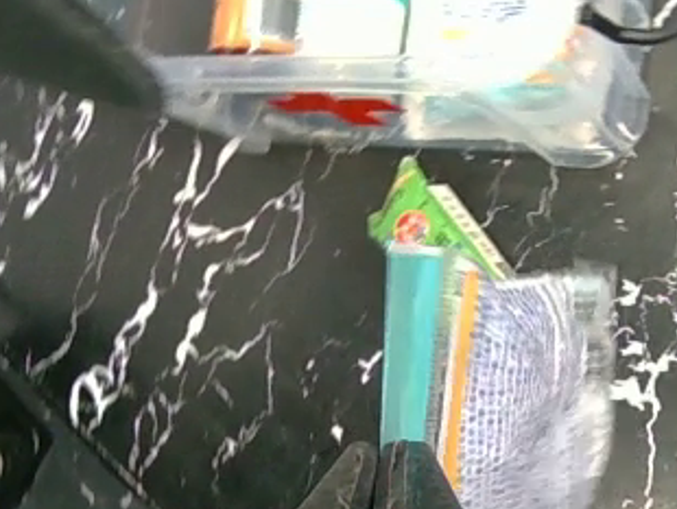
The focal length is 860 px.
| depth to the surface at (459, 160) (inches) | 14.6 |
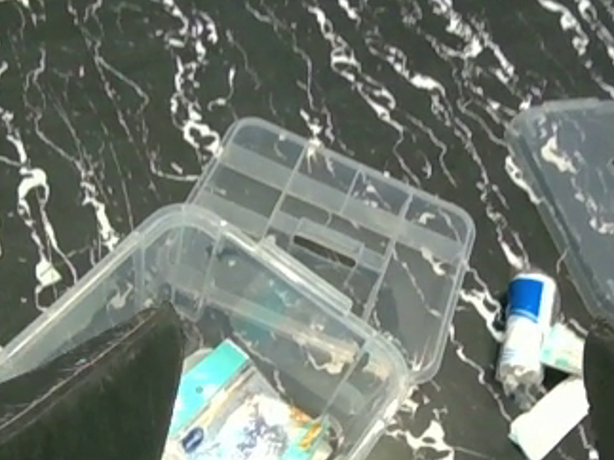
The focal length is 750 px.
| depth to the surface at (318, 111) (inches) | 25.0 |
